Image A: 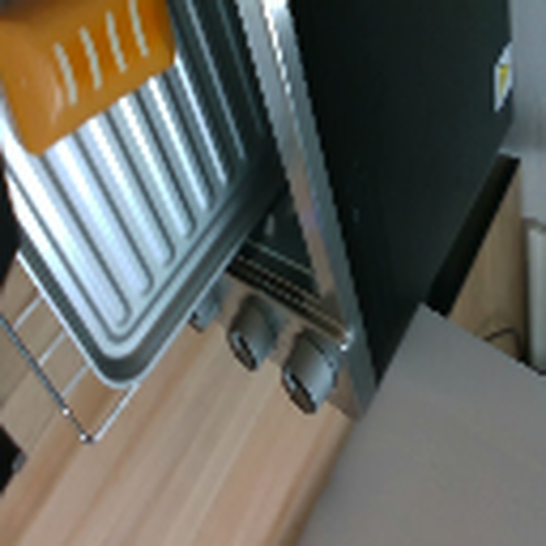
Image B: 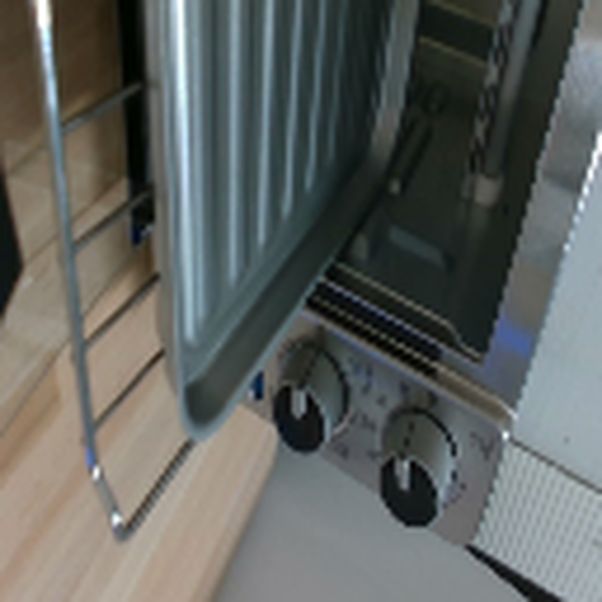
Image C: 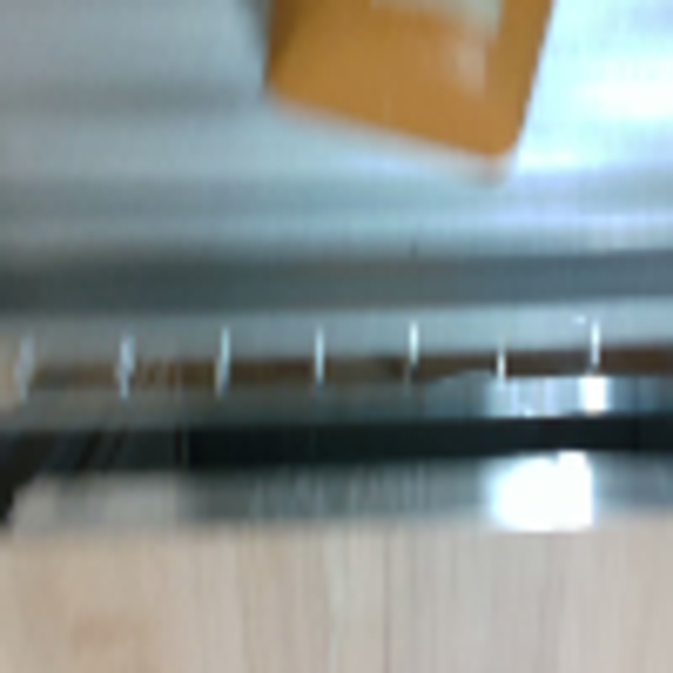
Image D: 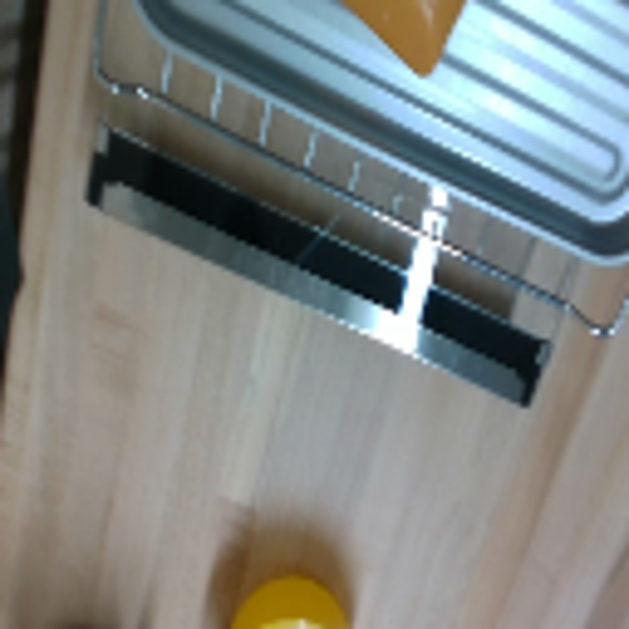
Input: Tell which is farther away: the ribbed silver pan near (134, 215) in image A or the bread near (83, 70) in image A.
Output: When the ribbed silver pan near (134, 215) in image A and the bread near (83, 70) in image A are compared by camera distance, the farther is the ribbed silver pan.
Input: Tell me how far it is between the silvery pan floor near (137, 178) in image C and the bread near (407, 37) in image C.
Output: The 3D distance between the silvery pan floor near (137, 178) in image C and the bread near (407, 37) in image C comes to 2.8 inches.
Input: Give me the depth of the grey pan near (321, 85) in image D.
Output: The grey pan near (321, 85) in image D has a depth from the camera of 10.5 inches.
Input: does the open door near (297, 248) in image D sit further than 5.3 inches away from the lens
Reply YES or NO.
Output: YES.
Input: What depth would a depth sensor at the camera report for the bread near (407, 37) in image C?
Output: Seen from the camera, the bread near (407, 37) in image C lies at a depth of 5.3 inches.
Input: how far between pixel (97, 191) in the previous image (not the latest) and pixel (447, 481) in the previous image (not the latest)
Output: The distance of pixel (97, 191) in the previous image (not the latest) from pixel (447, 481) in the previous image (not the latest) is about 5.1 inches.
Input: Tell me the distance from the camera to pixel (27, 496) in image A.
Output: The estimated depth of pixel (27, 496) in image A from the camera is 16.0 inches.
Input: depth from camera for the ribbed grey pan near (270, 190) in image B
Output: Relative to the camera, the ribbed grey pan near (270, 190) in image B sits at a depth of 9.4 inches.
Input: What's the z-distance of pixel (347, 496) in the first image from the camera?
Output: The depth of pixel (347, 496) in the first image is 28.6 inches.
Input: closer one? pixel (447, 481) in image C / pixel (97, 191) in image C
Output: The nearer to the camera, of pixel (447, 481) in image C and pixel (97, 191) in image C, is pixel (97, 191) in image C.
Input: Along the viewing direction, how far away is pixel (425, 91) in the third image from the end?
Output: Along the camera's viewing axis, pixel (425, 91) in the third image from the end is 16.2 inches out.
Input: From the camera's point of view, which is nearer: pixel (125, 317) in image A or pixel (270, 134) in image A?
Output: Of the two, pixel (125, 317) in image A and pixel (270, 134) in image A, the one nearest the camera is pixel (125, 317) in image A.
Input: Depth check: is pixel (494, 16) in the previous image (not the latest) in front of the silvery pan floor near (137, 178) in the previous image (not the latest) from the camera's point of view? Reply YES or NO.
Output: YES.
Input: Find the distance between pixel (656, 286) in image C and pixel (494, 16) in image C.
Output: The estimated distance from pixel (494, 16) in image C to pixel (656, 286) in image C is 2.7 inches.
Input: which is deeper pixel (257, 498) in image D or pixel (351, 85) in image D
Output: Of pixel (257, 498) in image D and pixel (351, 85) in image D, the one with the larger depth is pixel (257, 498) in image D.
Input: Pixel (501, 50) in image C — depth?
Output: The distance between the camera and pixel (501, 50) in image C comes out to 5.4 inches.
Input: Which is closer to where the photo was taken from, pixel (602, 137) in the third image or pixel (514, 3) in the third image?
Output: Checking pixel (602, 137) in the third image against pixel (514, 3) in the third image, the one with less depth is pixel (514, 3) in the third image.
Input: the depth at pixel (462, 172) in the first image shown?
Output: Looking through the camera, pixel (462, 172) in the first image shown is about 15.9 inches away.
